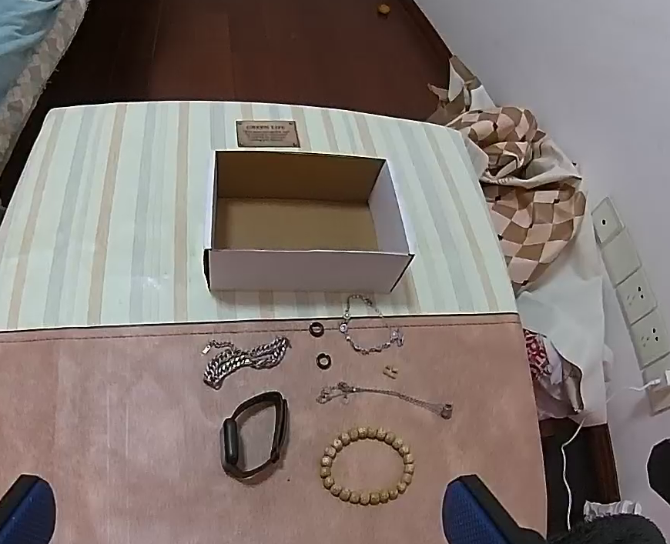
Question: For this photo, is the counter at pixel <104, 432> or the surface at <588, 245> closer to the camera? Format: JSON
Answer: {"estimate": "counter at pixel <104, 432>"}

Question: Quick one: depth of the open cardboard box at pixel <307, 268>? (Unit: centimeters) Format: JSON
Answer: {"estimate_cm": 41.3}

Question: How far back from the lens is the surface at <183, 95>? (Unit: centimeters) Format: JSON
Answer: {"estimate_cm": 123.2}

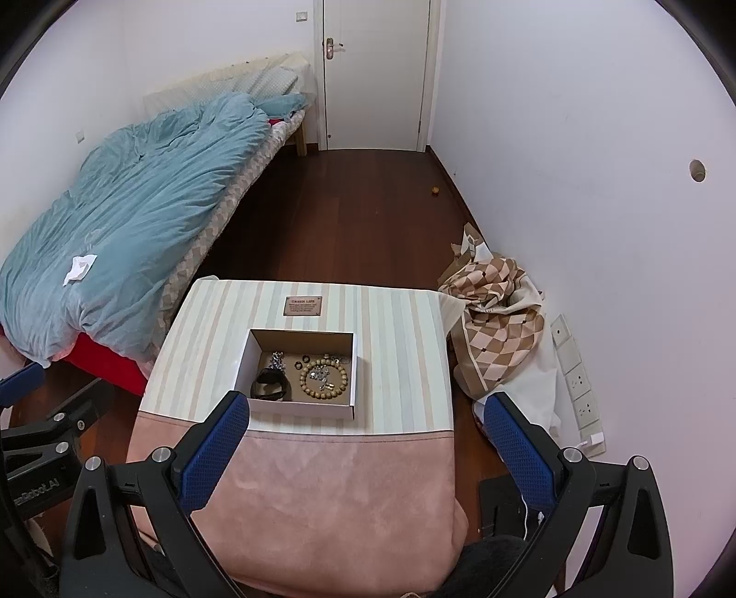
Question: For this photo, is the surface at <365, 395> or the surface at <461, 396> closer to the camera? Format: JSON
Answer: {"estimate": "surface at <365, 395>"}

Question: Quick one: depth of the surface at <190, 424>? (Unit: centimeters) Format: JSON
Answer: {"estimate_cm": 39.1}

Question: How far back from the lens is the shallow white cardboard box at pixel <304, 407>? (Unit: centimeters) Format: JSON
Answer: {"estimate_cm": 37.8}

